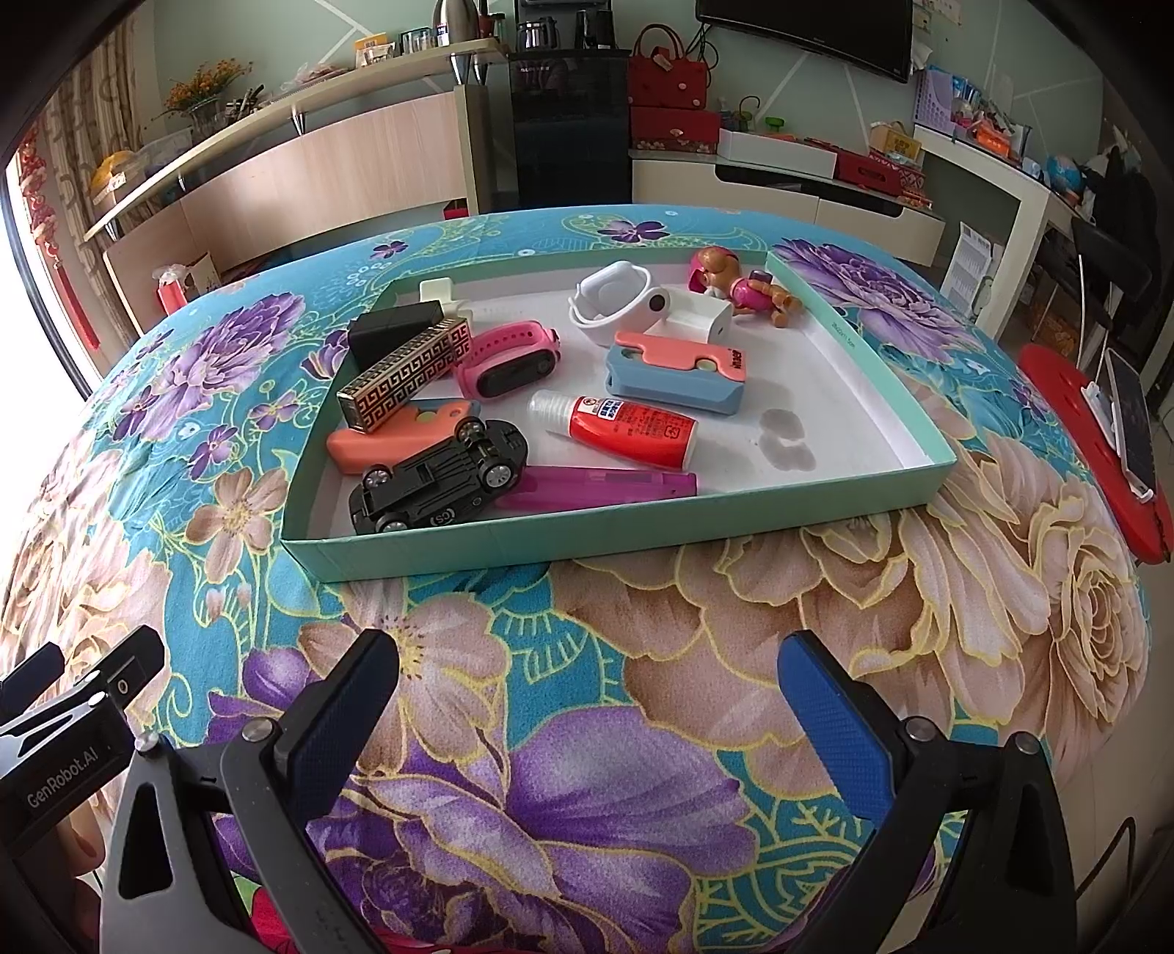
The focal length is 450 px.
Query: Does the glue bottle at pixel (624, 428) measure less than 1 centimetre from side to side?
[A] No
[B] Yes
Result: [A]
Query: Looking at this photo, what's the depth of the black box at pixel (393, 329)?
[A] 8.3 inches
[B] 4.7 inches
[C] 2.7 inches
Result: [A]
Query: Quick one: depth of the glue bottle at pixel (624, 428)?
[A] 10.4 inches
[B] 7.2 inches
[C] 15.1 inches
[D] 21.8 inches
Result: [B]
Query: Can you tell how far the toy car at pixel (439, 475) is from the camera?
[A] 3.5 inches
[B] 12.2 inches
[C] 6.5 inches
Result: [C]
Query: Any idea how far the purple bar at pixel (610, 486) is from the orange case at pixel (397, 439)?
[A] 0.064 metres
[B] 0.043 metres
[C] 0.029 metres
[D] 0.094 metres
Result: [D]
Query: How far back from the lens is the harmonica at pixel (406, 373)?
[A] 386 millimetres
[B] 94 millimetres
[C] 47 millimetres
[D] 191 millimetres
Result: [D]
